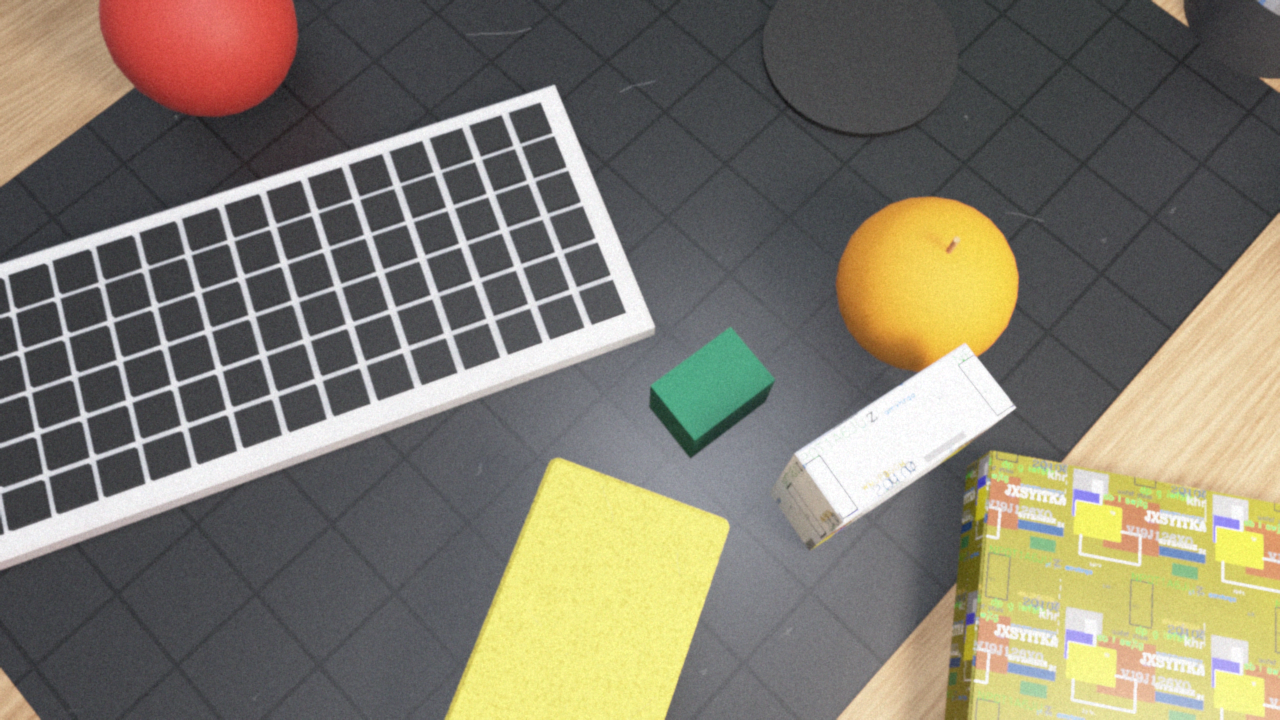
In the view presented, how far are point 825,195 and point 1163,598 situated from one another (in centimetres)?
22.0

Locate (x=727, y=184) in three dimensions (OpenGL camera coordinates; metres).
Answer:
(0.041, 0.082, -0.472)

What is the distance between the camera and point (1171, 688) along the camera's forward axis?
0.373 m

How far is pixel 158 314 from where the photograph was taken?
43.4 centimetres

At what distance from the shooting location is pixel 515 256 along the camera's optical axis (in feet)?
1.458

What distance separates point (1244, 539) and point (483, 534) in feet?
0.986

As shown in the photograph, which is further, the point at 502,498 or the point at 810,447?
the point at 502,498

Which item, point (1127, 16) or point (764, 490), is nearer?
point (764, 490)

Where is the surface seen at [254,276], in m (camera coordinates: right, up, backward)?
(-0.167, 0.036, -0.437)

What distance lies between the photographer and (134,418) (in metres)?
0.420

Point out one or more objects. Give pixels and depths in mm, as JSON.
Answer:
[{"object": "block", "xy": [710, 392], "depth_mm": 406}, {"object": "keyboard", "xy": [299, 318], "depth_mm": 434}]

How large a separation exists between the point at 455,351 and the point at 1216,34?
15.47 inches

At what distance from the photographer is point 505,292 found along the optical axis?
43.6cm

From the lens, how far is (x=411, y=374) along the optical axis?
1.399 ft

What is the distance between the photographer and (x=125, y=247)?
1.447ft

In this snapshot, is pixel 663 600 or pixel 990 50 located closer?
pixel 663 600

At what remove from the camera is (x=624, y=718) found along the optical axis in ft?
1.189

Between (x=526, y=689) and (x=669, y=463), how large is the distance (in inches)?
4.43
